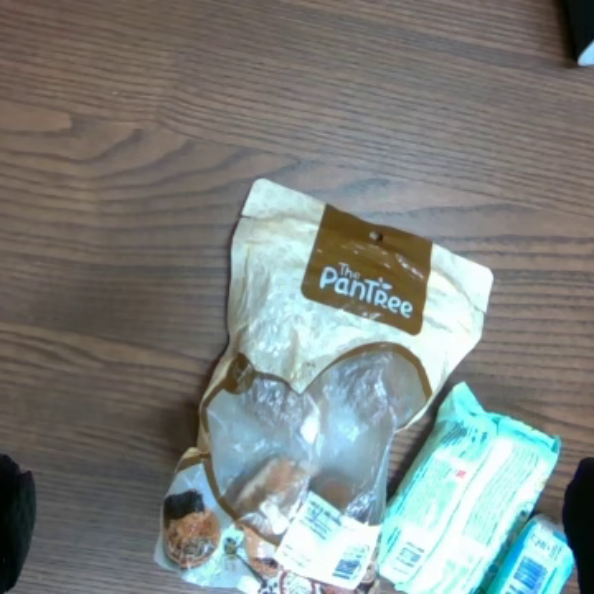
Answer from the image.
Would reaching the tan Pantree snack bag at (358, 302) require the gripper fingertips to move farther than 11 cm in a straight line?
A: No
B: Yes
B
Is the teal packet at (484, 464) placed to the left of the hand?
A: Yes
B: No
B
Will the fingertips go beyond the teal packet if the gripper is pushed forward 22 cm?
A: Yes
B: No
A
